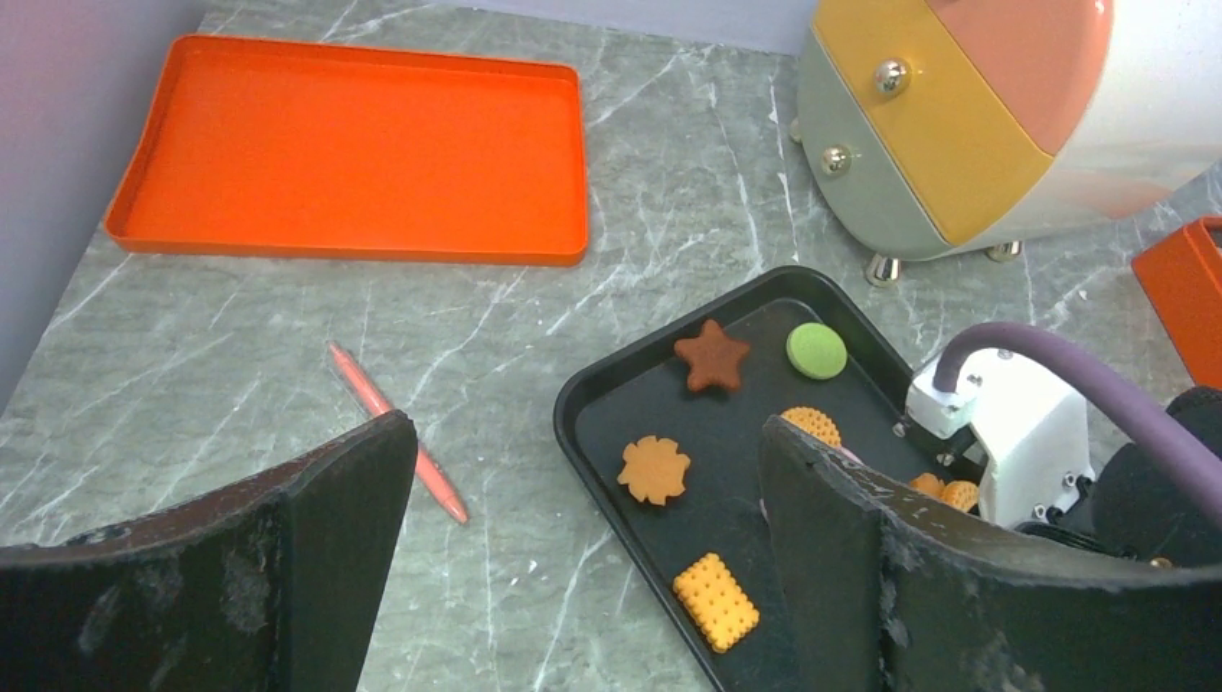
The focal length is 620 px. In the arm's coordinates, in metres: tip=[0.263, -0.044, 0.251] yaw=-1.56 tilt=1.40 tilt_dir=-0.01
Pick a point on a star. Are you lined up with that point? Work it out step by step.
Star: pixel (711, 352)
Where the gripper would land if lowered vertically: (528, 581)
Error right in the image ≈ 0.111 m
Error up in the image ≈ 0.149 m
Image right, in the arm's axes = (cos(yaw), sin(yaw)) = (cos(-1.56), sin(-1.56)) = (0.011, -1.000)
Image up, in the arm's axes = (-sin(yaw), cos(yaw)) = (1.000, 0.011)
Move = error right × image right + error up × image up = 0.111 × (0.011, -1.000) + 0.149 × (1.000, 0.011) = (0.150, -0.109) m
Target = tip + move = (0.263, -0.044) + (0.150, -0.109) = (0.413, -0.153) m
Distance to move = √(0.150² + (-0.109)²) = 0.185 m
Lined up (within 0.02 m)? 0.185 ≥ 0.02, so no
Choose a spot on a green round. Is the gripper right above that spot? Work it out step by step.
Green round: pixel (816, 349)
Where the gripper would land if lowered vertically: (528, 581)
Error right in the image ≈ 0.194 m
Error up in the image ≈ 0.165 m
Image right, in the arm's axes = (cos(yaw), sin(yaw)) = (cos(-1.56), sin(-1.56)) = (0.011, -1.000)
Image up, in the arm's axes = (-sin(yaw), cos(yaw)) = (1.000, 0.011)
Move = error right × image right + error up × image up = 0.194 × (0.011, -1.000) + 0.165 × (1.000, 0.011) = (0.167, -0.192) m
Target = tip + move = (0.263, -0.044) + (0.167, -0.192) = (0.430, -0.236) m
Distance to move = √(0.167² + (-0.192)²) = 0.254 m
Lined up (within 0.02 m)? 0.254 ≥ 0.02, so no
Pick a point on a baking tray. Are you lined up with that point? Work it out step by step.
Baking tray: pixel (345, 152)
Where the gripper would land if lowered vertically: (528, 581)
Error right in the image ≈ -0.165 m
Error up in the image ≈ 0.306 m
Image right, in the arm's axes = (cos(yaw), sin(yaw)) = (cos(-1.56), sin(-1.56)) = (0.011, -1.000)
Image up, in the arm's axes = (-sin(yaw), cos(yaw)) = (1.000, 0.011)
Move = error right × image right + error up × image up = -0.165 × (0.011, -1.000) + 0.306 × (1.000, 0.011) = (0.304, 0.168) m
Target = tip + move = (0.263, -0.044) + (0.304, 0.168) = (0.567, 0.124) m
Distance to move = √(0.304² + 0.168²) = 0.347 m
Lined up (within 0.02 m)? 0.347 ≥ 0.02, so no
